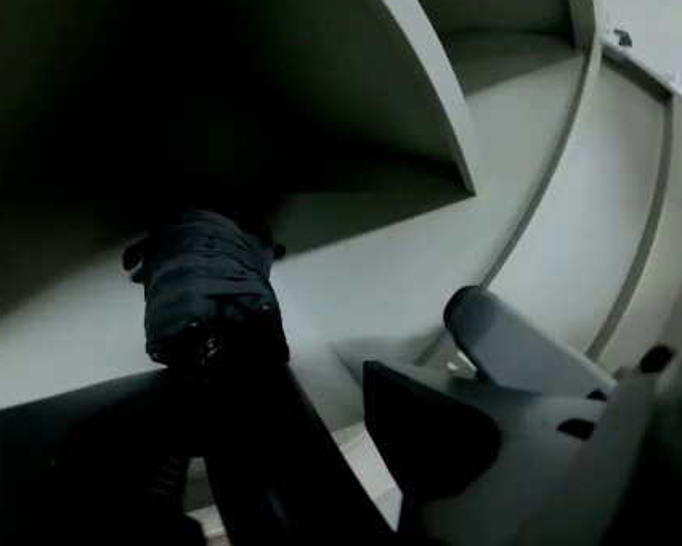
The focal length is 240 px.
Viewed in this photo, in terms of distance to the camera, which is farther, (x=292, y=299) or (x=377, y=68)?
(x=292, y=299)

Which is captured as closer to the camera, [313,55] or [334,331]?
[313,55]

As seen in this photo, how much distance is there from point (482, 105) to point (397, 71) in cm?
16.7

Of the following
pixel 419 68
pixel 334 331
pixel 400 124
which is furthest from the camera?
pixel 334 331

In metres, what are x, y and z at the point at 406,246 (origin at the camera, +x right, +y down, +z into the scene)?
(0.061, -0.024, 0.226)

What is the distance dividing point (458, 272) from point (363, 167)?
0.17 metres

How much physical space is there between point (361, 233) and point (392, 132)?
10.5 cm

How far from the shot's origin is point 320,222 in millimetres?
303

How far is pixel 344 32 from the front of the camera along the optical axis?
0.319ft

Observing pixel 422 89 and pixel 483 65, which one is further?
pixel 483 65

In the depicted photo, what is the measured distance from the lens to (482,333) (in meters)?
0.09

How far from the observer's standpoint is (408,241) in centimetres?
22.6

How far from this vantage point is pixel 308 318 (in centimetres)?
26.7

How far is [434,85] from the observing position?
0.353 ft

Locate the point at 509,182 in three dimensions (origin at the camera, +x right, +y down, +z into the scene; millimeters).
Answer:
(145, -72, 185)

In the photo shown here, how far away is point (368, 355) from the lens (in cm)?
21.6

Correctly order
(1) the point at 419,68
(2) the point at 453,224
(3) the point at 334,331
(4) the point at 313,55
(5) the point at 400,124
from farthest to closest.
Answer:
(3) the point at 334,331 > (2) the point at 453,224 > (5) the point at 400,124 > (4) the point at 313,55 > (1) the point at 419,68

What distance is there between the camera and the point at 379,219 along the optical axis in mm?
252

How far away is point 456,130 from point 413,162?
0.367 feet

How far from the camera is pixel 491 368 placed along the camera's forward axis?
87 millimetres

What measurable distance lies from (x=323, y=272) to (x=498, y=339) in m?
0.21

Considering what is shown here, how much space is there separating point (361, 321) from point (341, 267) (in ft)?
0.21

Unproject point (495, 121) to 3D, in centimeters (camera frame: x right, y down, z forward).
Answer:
(15.8, -14.1, 20.1)
